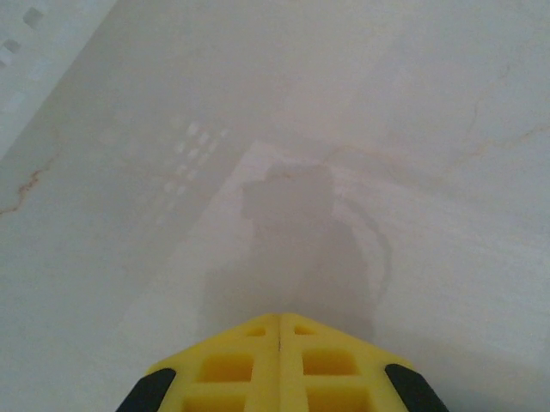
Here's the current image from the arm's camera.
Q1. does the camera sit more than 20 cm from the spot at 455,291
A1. No

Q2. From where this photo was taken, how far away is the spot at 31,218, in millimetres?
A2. 105 mm

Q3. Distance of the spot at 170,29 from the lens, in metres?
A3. 0.102 m

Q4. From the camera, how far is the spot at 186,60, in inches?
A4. 4.0 in

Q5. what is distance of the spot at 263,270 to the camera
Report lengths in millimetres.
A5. 104 mm

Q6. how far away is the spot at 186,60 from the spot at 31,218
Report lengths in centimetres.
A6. 6.9 cm

